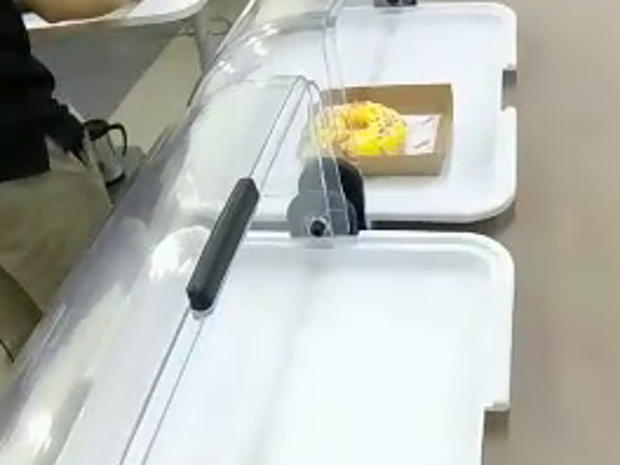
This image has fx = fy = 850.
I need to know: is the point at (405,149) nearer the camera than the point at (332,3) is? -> no
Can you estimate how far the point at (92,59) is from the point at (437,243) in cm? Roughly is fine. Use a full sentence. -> The estimated distance from the point at (92,59) to the point at (437,243) is 294 cm.
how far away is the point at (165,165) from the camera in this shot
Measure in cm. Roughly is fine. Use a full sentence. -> As far as I can tell, the point at (165,165) is 52 cm from the camera.
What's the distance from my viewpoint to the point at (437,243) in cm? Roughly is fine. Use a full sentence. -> The point at (437,243) appears at a camera distance of 68 cm.
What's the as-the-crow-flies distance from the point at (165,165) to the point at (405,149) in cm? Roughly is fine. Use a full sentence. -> A straight line from the point at (165,165) to the point at (405,149) would be 35 cm long.
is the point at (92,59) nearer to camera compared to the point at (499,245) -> no
